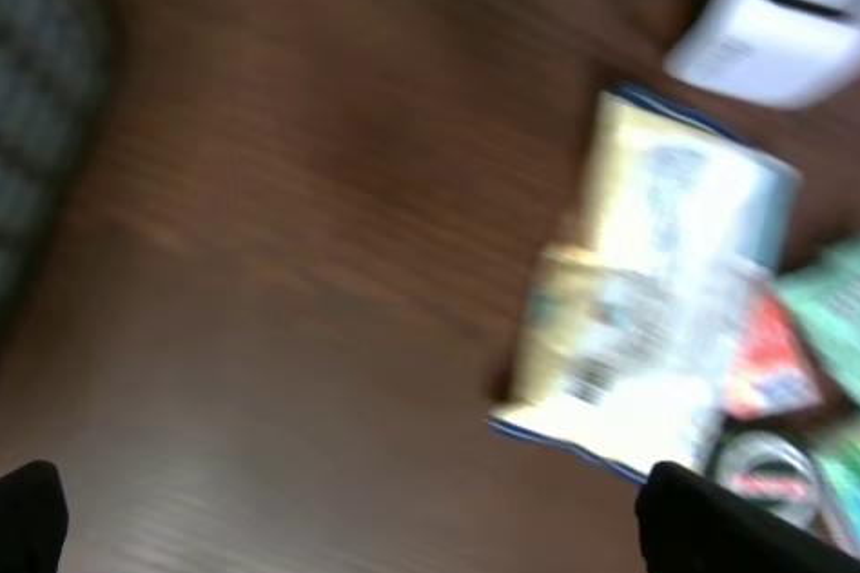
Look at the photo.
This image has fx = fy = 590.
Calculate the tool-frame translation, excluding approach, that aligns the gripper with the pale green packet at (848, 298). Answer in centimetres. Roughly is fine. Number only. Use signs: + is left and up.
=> (-29, -8)
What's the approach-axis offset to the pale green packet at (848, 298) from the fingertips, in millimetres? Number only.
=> 232
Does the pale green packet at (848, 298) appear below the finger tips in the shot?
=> no
